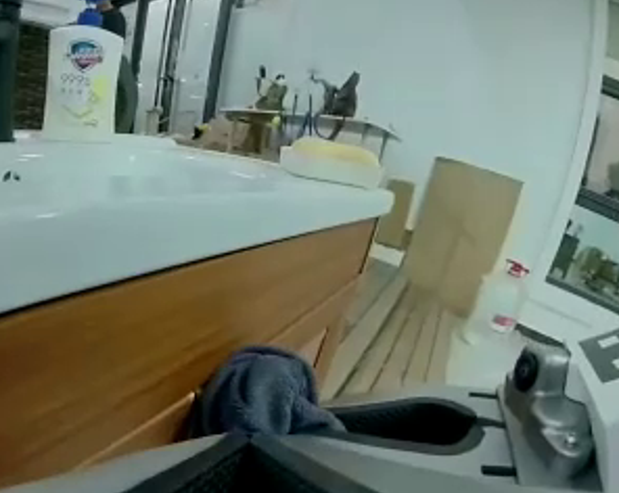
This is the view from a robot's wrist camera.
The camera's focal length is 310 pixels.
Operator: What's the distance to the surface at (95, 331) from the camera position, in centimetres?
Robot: 7.9 cm
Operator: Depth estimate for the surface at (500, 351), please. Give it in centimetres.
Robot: 176.8 cm
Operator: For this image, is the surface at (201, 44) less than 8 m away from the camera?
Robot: yes
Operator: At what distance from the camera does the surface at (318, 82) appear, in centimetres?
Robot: 189.1 cm
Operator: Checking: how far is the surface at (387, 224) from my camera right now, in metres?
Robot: 2.421 m
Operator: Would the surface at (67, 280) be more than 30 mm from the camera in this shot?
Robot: yes
